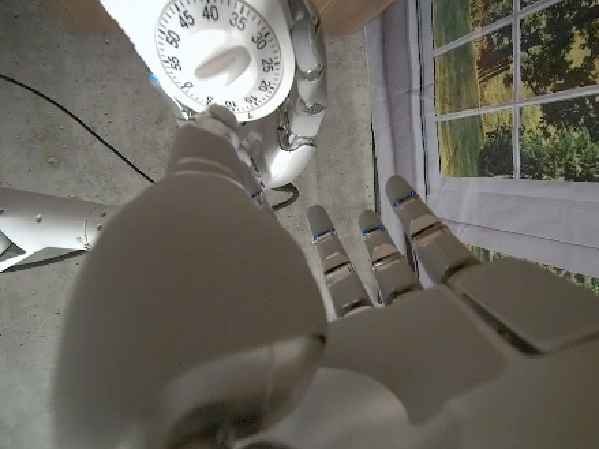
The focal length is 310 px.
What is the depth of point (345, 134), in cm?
100.9
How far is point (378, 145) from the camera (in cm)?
94.5
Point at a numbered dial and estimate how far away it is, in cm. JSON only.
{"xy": [220, 55], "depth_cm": 14.5}
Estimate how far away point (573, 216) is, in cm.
51.2
